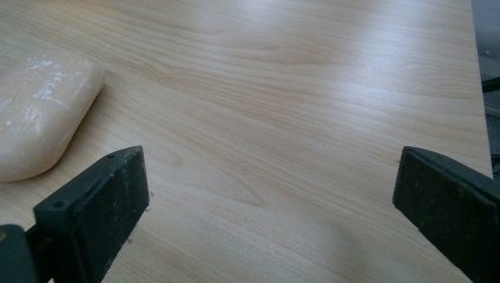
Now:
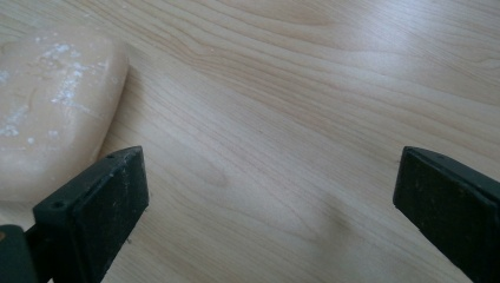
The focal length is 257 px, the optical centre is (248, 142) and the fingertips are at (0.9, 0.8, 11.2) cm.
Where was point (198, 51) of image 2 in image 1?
[165, 72]
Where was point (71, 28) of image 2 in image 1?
[57, 52]
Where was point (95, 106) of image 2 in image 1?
[68, 101]
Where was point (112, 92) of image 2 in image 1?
[85, 94]
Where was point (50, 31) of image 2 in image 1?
[40, 54]
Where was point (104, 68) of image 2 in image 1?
[80, 76]
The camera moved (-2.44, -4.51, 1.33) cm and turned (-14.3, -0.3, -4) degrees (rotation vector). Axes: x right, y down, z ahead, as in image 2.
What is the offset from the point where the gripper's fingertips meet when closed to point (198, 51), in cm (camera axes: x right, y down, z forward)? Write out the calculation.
Same point in image 1: (165, 72)
Lens distortion: small
With the camera's turn undone = (165, 72) rotated by (14.3, 0.3, 4) degrees = (165, -10)
Shift in y = -10 - 51 = -61 px
Pixels from centre = -10 - 142 = -152 px
Depth = (focal length * move down - pixels from centre * move ahead) / shift = (257 * (-4.51) - (-152) * 1.33) / (-61) = (-1159.07 - (-202.16)) / (-61) = -956.91 / (-61) = 15.7 cm
Right of the camera = (x - centre x) * depth / focal length = (198 - 248) * 15.7 / 257 = -3.1 cm
Down from the camera = (y - centre y) * depth / focal length = (51 - 142) * 15.7 / 257 = -5.6 cm
Offset = (right, down, depth) - fingertips = (-3.1, -5.6, 15.7) - (0.9, 0.8, 11.2) = (-4.0, -6.4, 4.5) cm
Between the fingers? no
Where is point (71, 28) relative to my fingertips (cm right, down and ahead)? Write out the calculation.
Same point in image 1: (57, 52)
Lens distortion: small
With the camera's turn undone = (57, 52) rotated by (14.3, 0.3, 4) degrees = (43, -44)
Shift in y = -44 - 28 = -72 px
Pixels from centre = -44 - 142 = -186 px
Depth = (focal length * move down - pixels from centre * move ahead) / shift = (257 * (-4.51) - (-186) * 1.33) / (-72) = (-1159.07 - (-247.38)) / (-72) = -911.69 / (-72) = 12.7 cm
Right of the camera ~ -8.9 cm
Down from the camera ~ -5.7 cm
Offset = (right, down, depth) - fingertips = (-8.9, -5.7, 12.7) - (0.9, 0.8, 11.2) = (-9.8, -6.5, 1.5) cm
Between the fingers? no
